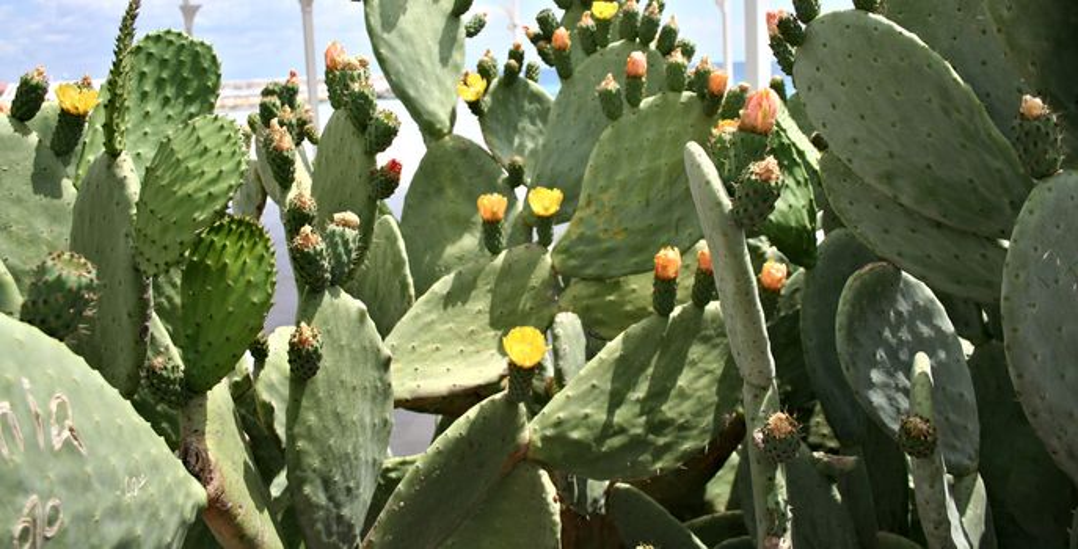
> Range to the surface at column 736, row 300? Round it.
The camera sees the surface at column 736, row 300 at a depth of 224 centimetres.
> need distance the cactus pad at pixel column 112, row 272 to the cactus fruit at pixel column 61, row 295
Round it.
The distance of the cactus pad at pixel column 112, row 272 from the cactus fruit at pixel column 61, row 295 is about 26 centimetres.
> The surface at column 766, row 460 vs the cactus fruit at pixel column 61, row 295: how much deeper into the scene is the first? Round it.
The camera's distance to the surface at column 766, row 460 is greater than its distance to the cactus fruit at pixel column 61, row 295 by 42 centimetres.
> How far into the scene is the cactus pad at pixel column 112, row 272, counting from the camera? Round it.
From the viewpoint of this photo, the cactus pad at pixel column 112, row 272 is 214 centimetres away.
